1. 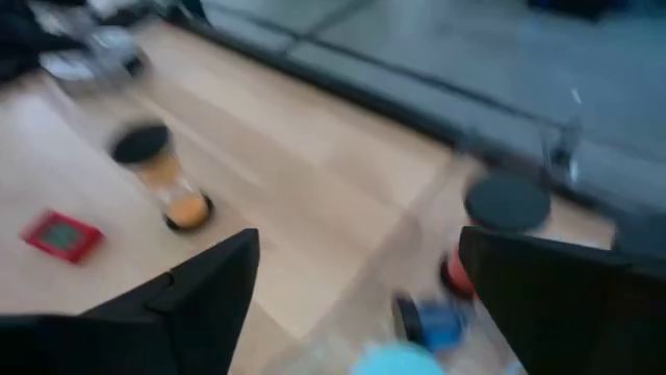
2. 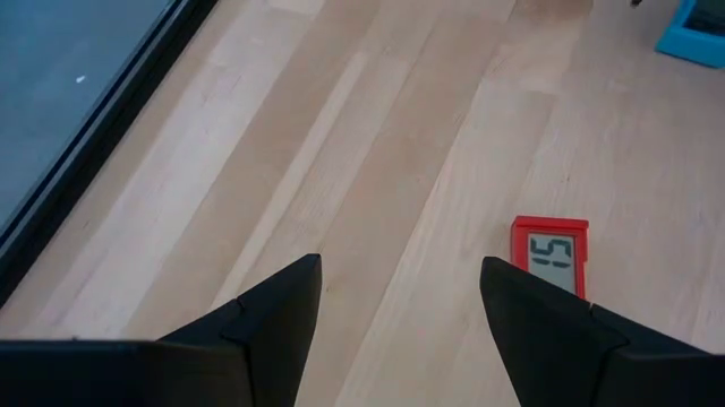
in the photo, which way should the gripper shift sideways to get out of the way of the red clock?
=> left
